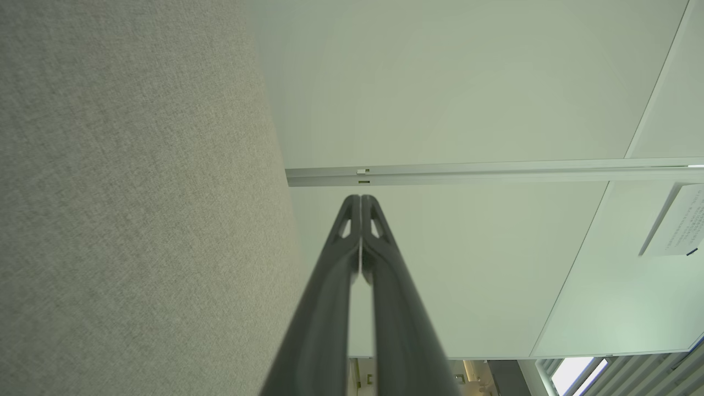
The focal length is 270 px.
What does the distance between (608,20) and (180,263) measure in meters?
0.859

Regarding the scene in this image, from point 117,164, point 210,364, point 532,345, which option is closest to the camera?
point 117,164

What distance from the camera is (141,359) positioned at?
0.168m

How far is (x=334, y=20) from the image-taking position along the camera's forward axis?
23.66 inches

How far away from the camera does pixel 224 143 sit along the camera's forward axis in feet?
0.853

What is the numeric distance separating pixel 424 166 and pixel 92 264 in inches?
28.09

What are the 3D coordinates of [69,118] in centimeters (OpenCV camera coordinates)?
(-14.4, -3.6, 12.8)

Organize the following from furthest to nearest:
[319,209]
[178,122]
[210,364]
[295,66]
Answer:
1. [319,209]
2. [295,66]
3. [210,364]
4. [178,122]

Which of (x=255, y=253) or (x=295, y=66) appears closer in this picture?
(x=255, y=253)

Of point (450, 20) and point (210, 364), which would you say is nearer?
point (210, 364)

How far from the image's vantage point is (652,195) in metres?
0.712

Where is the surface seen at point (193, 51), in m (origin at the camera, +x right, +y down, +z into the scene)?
(-0.132, -0.115, 0.218)

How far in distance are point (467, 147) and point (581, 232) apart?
467 millimetres

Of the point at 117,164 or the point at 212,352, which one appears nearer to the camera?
the point at 117,164

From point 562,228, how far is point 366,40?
0.788 meters

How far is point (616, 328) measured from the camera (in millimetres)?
966

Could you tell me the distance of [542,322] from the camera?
3.324 ft

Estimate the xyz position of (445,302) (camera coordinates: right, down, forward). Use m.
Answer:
(0.362, 0.440, 1.029)

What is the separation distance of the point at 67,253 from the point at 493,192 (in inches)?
33.29

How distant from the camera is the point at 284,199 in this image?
0.431m

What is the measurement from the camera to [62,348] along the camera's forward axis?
0.124 meters

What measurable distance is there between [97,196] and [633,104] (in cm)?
96.1

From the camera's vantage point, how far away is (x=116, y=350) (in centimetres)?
15.2
